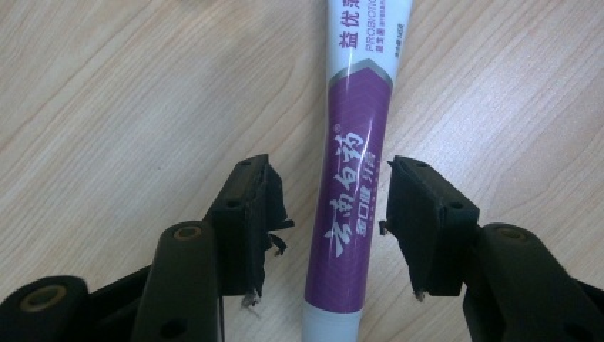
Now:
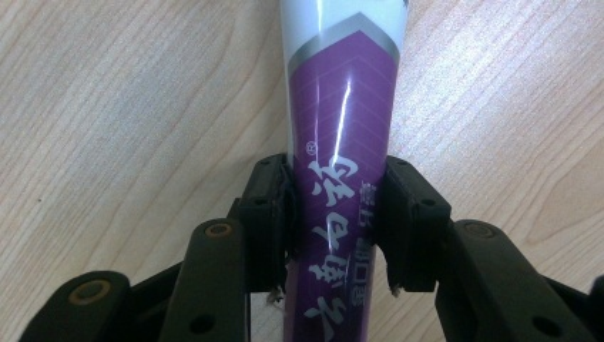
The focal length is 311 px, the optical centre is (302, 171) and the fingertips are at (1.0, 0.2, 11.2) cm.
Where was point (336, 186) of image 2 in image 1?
[350, 150]
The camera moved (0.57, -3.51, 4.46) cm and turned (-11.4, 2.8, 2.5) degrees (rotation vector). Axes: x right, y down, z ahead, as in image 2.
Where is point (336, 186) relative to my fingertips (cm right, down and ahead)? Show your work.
Same point in image 1: (350, 150)
Lens distortion: small
Without the rotation = (350, 150) rotated by (11.4, -2.8, -2.5) degrees = (334, 85)
Parallax in y = 85 - 186 = -101 px
Pixels from centre = 85 - 171 = -86 px
Depth = (focal length * move down - pixels from centre * move ahead) / parallax = (311 * (-3.51) - (-86) * 4.46) / (-101) = (-1091.61 - (-383.56)) / (-101) = -708.05 / (-101) = 7.0 cm
Right of the camera = (x - centre x) * depth / focal length = (336 - 302) * 7.0 / 311 = 0.8 cm
Down from the camera = (y - centre y) * depth / focal length = (186 - 171) * 7.0 / 311 = 0.3 cm
Offset = (right, down, depth) - fingertips = (0.8, 0.3, 7.0) - (1.0, 0.2, 11.2) = (-0.2, 0.1, -4.2) cm
Would the fingertips close on that exact spot? maybe
